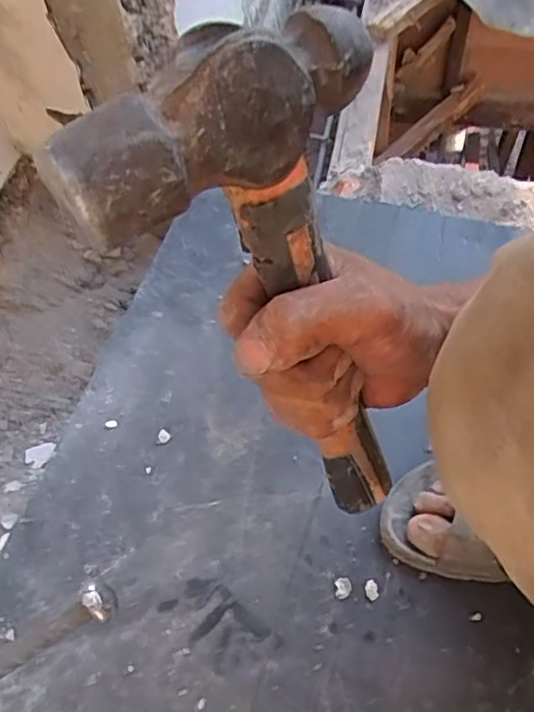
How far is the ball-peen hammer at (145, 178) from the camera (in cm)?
26.9
